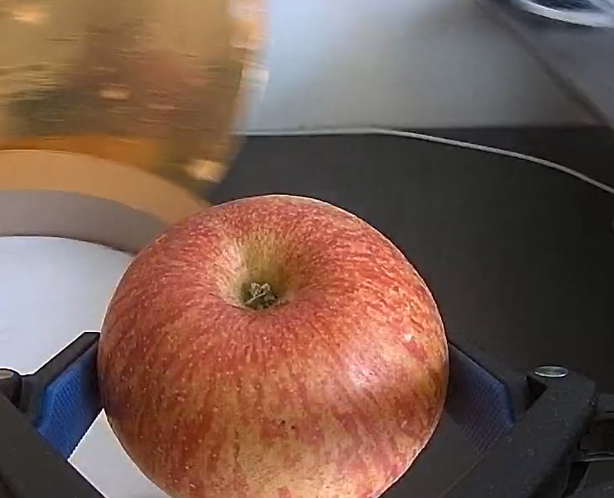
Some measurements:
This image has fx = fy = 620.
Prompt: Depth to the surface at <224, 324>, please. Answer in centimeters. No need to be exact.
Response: 11 centimeters from the camera.

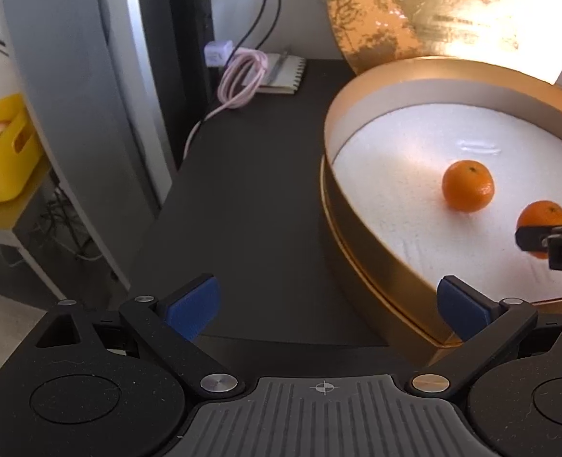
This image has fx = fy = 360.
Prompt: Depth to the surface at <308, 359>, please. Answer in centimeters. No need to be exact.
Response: 27 centimeters from the camera.

